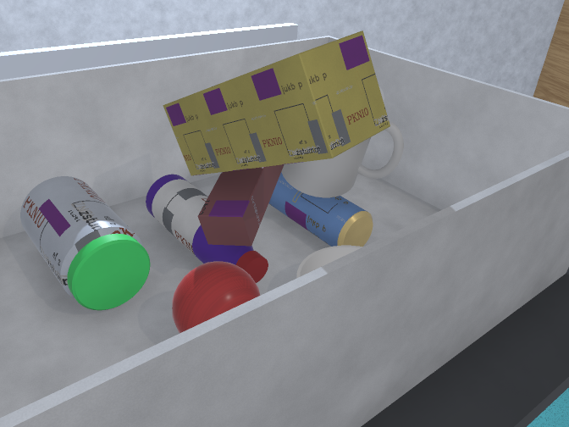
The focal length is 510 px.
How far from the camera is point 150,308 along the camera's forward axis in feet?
1.542

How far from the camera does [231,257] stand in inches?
19.15

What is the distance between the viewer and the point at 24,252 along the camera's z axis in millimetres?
529

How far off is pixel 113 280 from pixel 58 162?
18.3 centimetres

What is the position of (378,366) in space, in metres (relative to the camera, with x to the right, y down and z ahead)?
(0.064, 0.105, 0.354)

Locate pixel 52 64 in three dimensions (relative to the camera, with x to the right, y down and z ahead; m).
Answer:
(-0.334, -0.214, 0.729)

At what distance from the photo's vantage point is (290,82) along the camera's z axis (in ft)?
1.104

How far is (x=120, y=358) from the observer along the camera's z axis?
41.7cm

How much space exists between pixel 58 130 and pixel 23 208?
93 mm

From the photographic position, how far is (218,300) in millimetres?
390

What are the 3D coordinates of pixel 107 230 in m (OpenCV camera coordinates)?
(-0.154, 0.015, 0.441)

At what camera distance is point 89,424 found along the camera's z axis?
0.650 ft

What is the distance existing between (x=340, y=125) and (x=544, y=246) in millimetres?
257

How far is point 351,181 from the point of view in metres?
0.566

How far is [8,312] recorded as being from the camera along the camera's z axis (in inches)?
17.82
